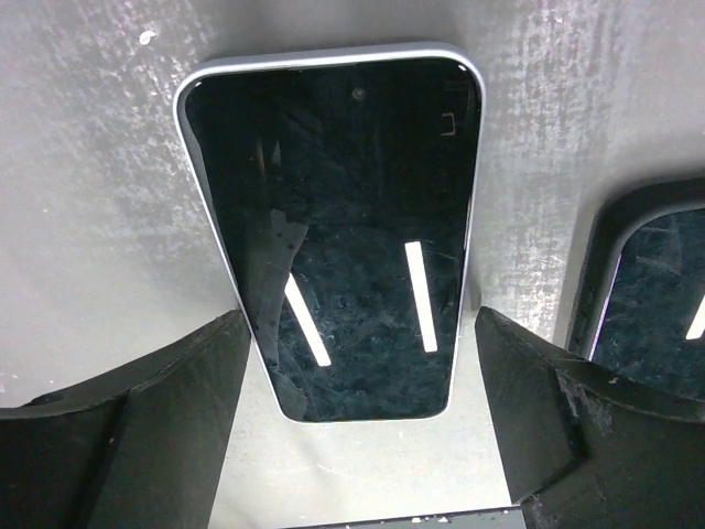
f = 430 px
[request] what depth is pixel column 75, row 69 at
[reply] 10 centimetres
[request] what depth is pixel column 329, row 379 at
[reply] 16 centimetres
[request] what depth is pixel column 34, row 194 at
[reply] 12 centimetres
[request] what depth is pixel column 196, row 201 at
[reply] 12 centimetres
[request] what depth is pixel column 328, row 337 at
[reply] 15 centimetres
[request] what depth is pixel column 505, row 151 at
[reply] 11 centimetres
